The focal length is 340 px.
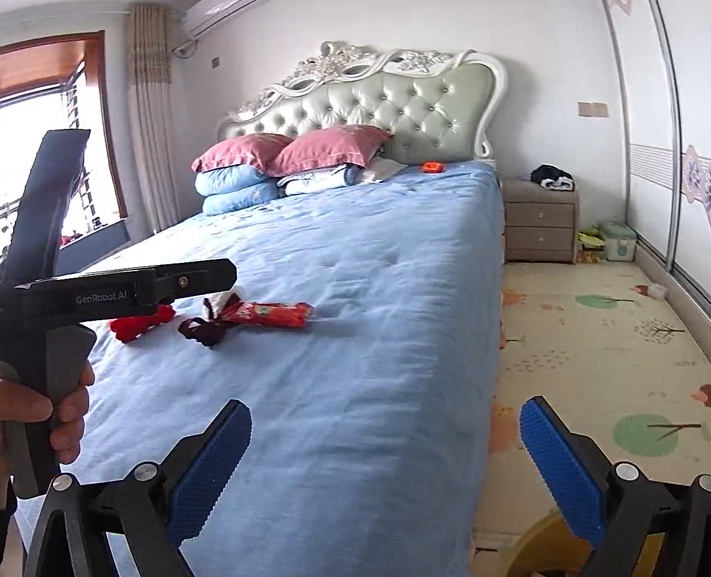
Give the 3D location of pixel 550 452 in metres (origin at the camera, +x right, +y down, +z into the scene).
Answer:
(0.058, 0.049, 0.080)

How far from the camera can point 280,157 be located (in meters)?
1.783

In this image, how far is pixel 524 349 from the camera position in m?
1.024

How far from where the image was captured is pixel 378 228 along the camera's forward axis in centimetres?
71.9

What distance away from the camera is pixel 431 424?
232mm

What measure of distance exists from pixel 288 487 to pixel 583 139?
218.6 centimetres

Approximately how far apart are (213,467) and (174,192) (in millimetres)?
2758

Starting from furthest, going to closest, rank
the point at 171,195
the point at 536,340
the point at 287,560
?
the point at 171,195 > the point at 536,340 > the point at 287,560

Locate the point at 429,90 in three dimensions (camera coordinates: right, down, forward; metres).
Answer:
(0.406, -1.158, 1.696)

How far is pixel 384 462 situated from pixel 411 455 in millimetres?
20

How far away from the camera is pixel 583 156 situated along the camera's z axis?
1.575 meters

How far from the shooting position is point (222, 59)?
2149mm

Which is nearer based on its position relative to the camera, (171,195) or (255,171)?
(255,171)

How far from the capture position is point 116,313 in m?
0.119

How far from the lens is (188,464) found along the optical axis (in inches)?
2.86

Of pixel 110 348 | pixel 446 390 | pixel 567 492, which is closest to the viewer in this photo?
pixel 567 492

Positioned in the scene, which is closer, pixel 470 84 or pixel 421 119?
pixel 470 84

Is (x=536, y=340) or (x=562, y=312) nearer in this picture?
(x=536, y=340)

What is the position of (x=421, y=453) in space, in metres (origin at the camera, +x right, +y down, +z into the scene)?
(0.043, 0.111, 0.206)

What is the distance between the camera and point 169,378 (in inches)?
12.27

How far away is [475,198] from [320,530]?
0.940 m

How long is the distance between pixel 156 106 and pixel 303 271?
255.3 centimetres

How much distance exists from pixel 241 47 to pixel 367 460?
2882 millimetres
